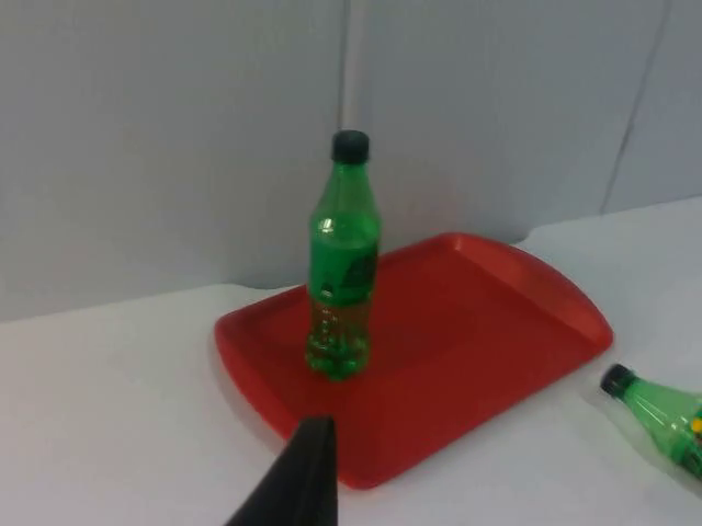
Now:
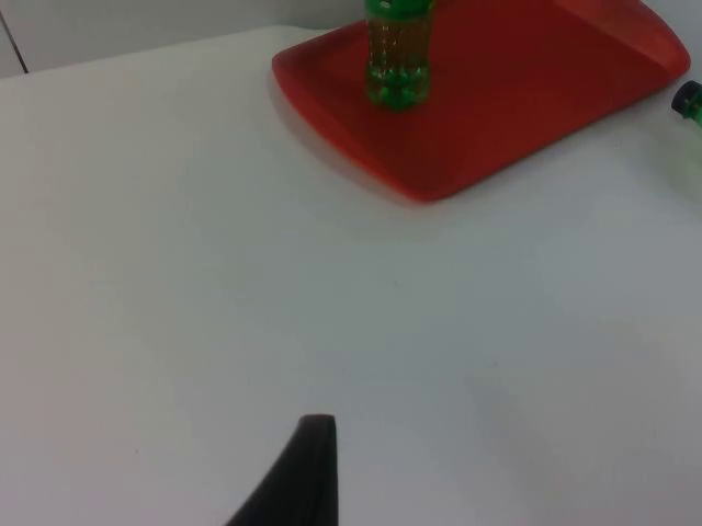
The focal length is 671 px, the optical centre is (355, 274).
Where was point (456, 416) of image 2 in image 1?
out of view
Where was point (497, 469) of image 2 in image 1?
out of view
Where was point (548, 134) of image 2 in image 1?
[485, 411]
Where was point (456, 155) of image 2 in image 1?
[395, 432]
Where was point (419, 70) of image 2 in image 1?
[359, 342]
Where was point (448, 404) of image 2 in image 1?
out of view
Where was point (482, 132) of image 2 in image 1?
[419, 406]
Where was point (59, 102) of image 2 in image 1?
out of view
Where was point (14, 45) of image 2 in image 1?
out of view
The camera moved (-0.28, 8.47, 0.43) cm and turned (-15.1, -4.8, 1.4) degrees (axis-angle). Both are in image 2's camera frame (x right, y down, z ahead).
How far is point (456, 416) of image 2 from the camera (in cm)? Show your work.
Match in image 1: out of view, so can't triangulate
Estimated depth ≈ 43.7 cm
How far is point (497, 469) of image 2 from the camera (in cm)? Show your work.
Match in image 1: out of view, so can't triangulate
Estimated depth ≈ 41.4 cm
